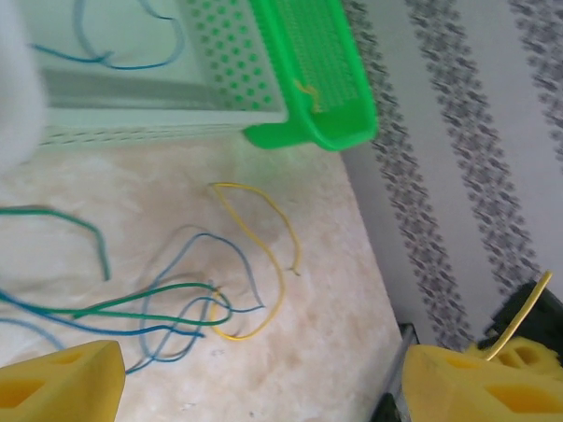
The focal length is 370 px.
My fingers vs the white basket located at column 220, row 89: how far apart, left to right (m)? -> left by 0.047
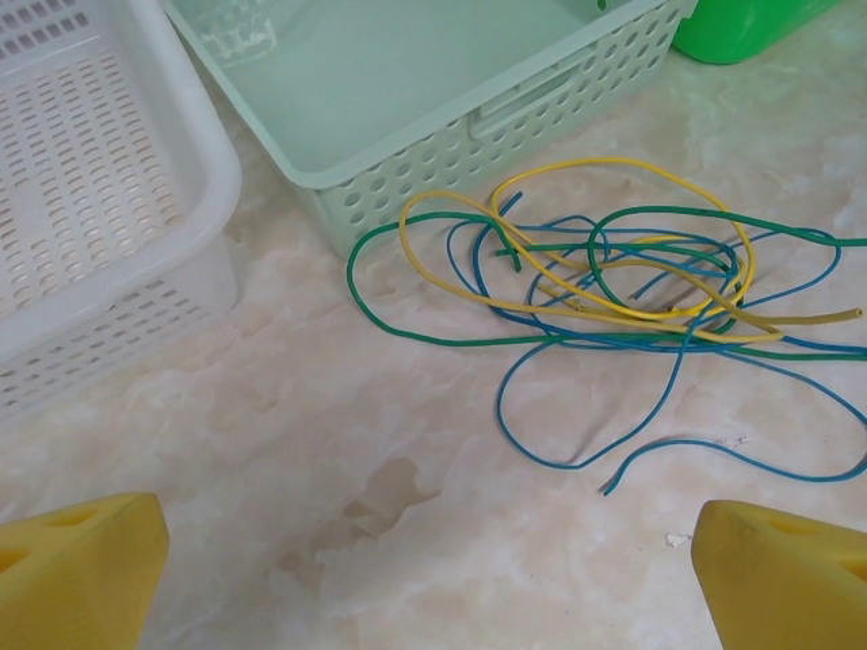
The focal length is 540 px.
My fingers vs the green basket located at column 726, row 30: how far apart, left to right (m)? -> right by 0.176
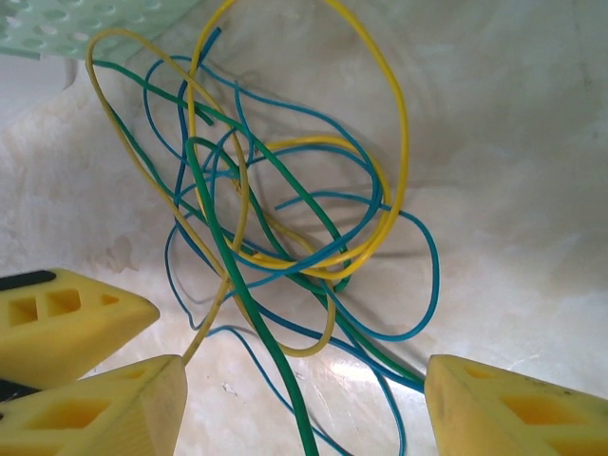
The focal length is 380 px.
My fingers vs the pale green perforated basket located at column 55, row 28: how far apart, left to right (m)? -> left by 0.121
